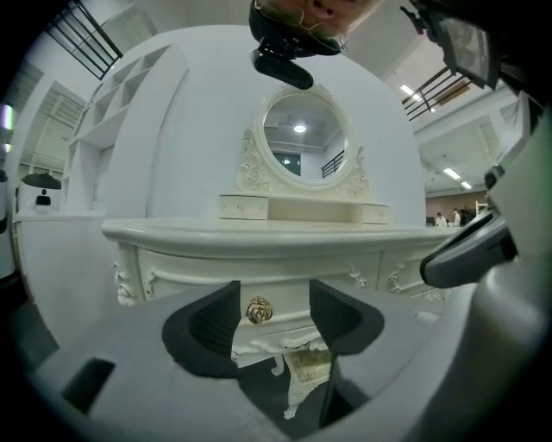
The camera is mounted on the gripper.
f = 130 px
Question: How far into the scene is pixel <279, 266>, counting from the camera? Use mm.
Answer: 160 millimeters

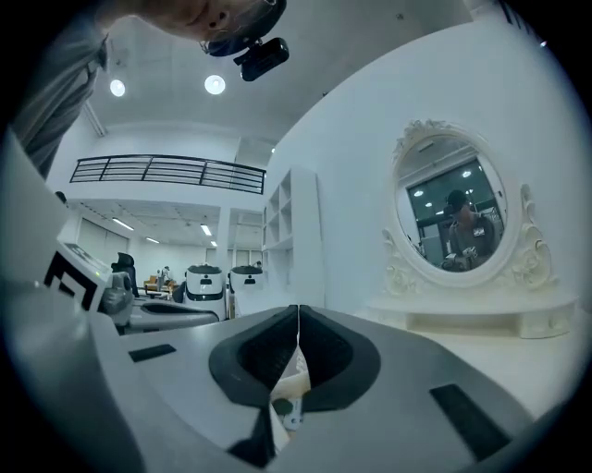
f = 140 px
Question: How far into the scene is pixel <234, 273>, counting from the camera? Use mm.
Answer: 2026 millimeters

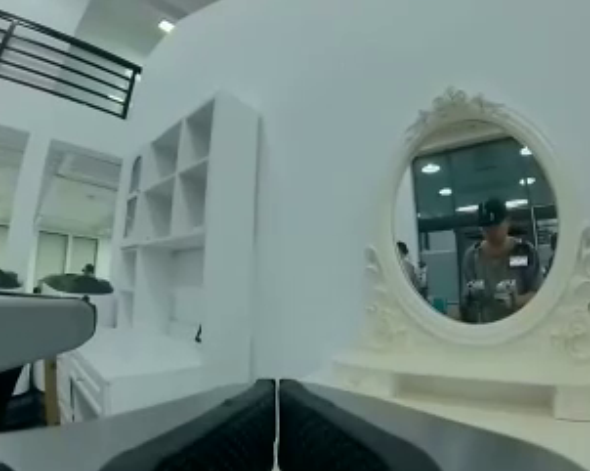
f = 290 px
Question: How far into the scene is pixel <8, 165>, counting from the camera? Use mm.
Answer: 2877 millimeters

